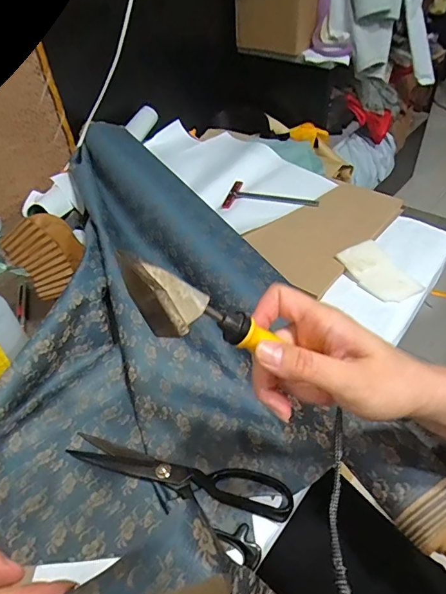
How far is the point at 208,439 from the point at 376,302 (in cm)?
31.9

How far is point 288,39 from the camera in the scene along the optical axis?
1139mm

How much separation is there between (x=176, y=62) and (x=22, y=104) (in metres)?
0.75

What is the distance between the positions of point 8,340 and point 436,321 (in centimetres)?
141.0

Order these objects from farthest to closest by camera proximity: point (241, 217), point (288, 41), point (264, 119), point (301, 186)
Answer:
point (264, 119) → point (288, 41) → point (301, 186) → point (241, 217)

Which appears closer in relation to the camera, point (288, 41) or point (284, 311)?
point (284, 311)

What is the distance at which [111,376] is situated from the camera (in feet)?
1.79

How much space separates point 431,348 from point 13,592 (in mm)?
1569

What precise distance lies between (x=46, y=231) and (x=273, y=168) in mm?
535

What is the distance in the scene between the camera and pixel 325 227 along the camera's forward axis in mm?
708

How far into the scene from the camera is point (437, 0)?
1339mm

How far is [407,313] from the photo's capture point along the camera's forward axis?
1.996ft

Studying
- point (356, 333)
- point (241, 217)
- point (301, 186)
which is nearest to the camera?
point (356, 333)

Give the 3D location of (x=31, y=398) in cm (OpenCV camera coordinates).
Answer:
(-23.6, 12.6, 52.8)

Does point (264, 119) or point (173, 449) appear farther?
point (264, 119)

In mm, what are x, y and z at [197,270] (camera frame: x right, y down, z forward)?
(-36, -37, 610)

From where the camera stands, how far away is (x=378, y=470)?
401mm

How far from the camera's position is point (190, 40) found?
1.33m

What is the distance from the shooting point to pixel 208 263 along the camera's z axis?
598mm

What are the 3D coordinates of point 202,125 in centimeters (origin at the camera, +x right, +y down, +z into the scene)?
(-6.7, -55.8, 141.8)

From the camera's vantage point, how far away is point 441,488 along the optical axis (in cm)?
37.7

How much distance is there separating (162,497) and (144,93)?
138.2cm

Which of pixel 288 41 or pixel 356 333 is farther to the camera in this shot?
pixel 288 41
